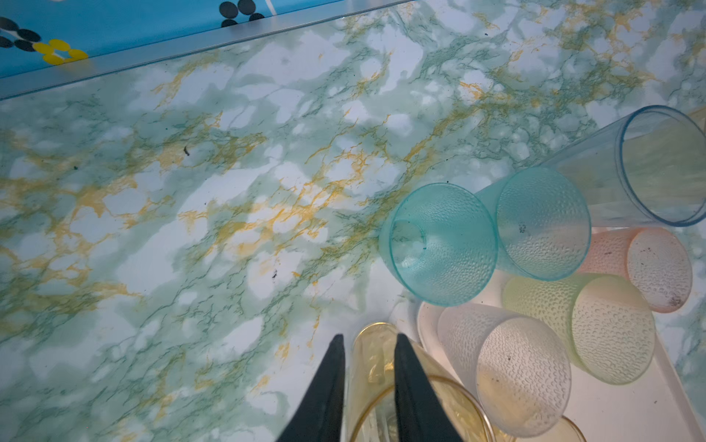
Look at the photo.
To tow the tall smoky grey translucent tumbler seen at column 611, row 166 toward the nearer side edge of the picture, do you pull it left? Return JSON.
=> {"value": "no"}
Turning the picture 90 degrees clockwise into portrait, which half would hold the tall smoky grey translucent tumbler, the top or bottom? Return JSON.
=> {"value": "bottom"}
If the robot was trying to centre the tray seen at column 643, row 410, did its aim overshoot to the right? Return JSON.
=> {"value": "no"}
